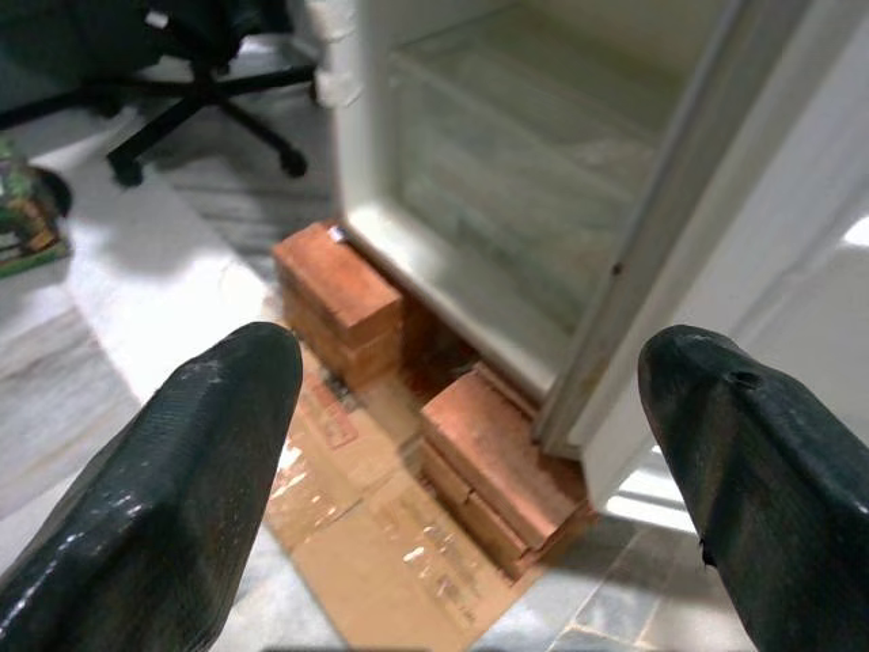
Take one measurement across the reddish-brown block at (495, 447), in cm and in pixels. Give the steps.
Real size ≈ 20.4 cm
Opposite edges: (442, 394), (567, 519)
Size in the image = sqrt((567 - 442)^2 + (519 - 394)^2) = 177 px
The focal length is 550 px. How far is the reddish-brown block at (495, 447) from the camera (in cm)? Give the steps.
Depth = focal length * real size / size in the image = 550 * 20.4 / 177 = 63.4 cm
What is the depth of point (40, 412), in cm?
85.7
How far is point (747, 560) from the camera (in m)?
0.07
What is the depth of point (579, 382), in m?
0.50
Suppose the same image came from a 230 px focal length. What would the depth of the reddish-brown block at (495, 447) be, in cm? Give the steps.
Depth = focal length * real size / size in the image = 230 * 20.4 / 177 = 26.5 cm
